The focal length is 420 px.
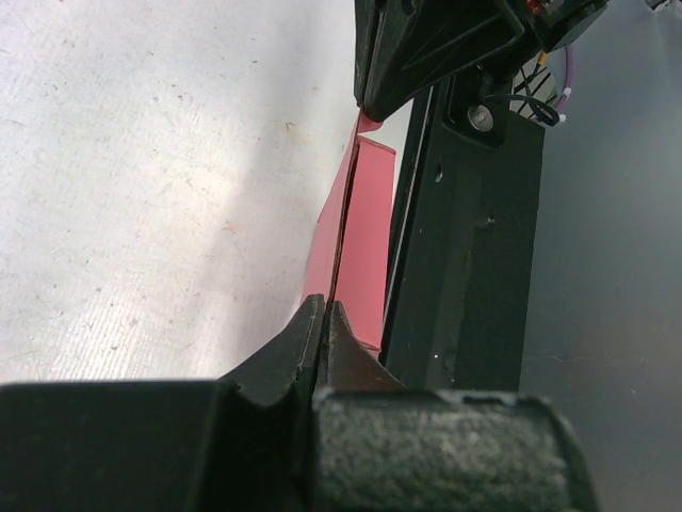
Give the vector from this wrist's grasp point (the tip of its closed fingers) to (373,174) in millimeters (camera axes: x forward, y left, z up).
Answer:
(71, -23, 63)

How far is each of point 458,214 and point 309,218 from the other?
0.146 metres

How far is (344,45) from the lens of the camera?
0.384 metres

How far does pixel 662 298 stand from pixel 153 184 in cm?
53.4

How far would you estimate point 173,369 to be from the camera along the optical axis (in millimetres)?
277

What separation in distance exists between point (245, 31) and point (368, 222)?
0.249m

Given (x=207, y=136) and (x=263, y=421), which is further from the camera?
(x=207, y=136)

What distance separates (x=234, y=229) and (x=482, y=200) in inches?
9.34

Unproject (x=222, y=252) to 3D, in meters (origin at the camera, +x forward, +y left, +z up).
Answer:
(0.305, 0.085, 0.006)

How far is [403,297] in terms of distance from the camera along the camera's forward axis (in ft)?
1.153

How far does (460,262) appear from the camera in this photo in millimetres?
379

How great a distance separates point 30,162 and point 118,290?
10.2 centimetres

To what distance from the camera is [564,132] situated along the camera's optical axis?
47.2 cm

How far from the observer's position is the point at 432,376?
34.5cm

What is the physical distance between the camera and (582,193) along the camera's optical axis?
459mm

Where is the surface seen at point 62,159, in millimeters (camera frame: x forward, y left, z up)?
(280, 186, 68)

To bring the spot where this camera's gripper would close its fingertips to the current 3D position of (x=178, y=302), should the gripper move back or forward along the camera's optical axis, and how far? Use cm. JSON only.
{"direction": "forward", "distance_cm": 13.8}

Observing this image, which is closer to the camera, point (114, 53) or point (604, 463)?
point (114, 53)

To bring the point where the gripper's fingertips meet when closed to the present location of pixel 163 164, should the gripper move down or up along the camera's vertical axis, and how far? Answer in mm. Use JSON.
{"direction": "up", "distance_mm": 87}

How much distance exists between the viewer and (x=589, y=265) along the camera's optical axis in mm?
440

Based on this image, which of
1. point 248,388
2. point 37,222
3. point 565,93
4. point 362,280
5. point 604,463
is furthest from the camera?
point 565,93

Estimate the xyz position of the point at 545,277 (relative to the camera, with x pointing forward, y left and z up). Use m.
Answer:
(0.416, -0.206, -0.017)

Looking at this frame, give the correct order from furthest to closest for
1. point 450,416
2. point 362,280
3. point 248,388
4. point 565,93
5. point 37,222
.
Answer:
point 565,93 > point 37,222 > point 362,280 > point 248,388 > point 450,416

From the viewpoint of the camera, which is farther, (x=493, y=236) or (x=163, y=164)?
(x=493, y=236)

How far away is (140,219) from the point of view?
0.948 feet

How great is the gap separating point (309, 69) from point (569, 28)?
0.215 meters

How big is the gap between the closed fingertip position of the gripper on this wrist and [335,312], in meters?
0.025
